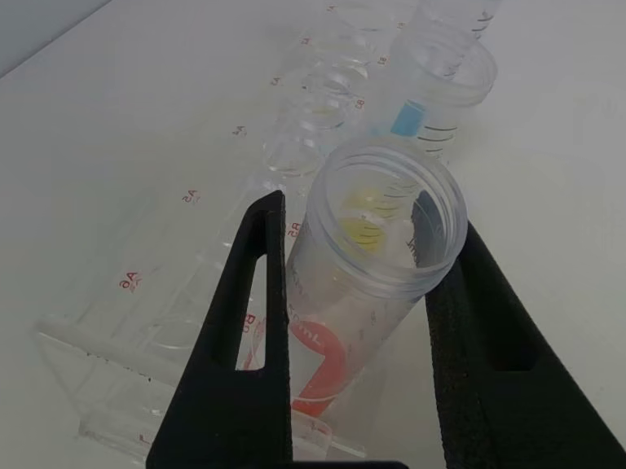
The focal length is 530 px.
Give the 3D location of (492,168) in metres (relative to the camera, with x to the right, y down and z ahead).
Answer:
(0.107, -0.039, 0.314)

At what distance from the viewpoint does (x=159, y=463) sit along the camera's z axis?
0.066m

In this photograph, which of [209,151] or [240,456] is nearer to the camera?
[240,456]

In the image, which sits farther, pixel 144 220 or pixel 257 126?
pixel 257 126

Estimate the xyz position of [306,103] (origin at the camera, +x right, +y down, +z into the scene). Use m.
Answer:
(-0.004, -0.083, 0.333)

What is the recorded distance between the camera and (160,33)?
14.58 inches

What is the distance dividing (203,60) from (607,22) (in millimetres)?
358

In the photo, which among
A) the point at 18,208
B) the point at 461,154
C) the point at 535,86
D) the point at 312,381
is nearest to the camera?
the point at 312,381

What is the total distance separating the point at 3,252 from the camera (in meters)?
0.239

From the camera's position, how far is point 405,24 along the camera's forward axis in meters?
0.408

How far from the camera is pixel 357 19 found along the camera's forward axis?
416 mm

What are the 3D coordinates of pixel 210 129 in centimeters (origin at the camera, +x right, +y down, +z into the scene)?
(-6.1, -6.3, 31.0)

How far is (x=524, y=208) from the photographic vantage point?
29.4cm

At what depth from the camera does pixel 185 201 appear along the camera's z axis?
269 millimetres

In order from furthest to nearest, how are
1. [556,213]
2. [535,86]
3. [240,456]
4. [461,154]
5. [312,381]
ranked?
[535,86], [461,154], [556,213], [312,381], [240,456]

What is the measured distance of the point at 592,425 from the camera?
0.069 metres

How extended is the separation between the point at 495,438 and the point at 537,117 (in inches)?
12.96

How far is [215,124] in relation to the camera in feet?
1.024

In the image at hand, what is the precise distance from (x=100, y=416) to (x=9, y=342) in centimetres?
5.3

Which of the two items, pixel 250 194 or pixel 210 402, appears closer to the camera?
pixel 210 402

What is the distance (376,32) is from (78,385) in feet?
1.072

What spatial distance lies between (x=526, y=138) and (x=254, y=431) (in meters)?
0.315

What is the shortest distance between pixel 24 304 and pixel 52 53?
7.74 inches
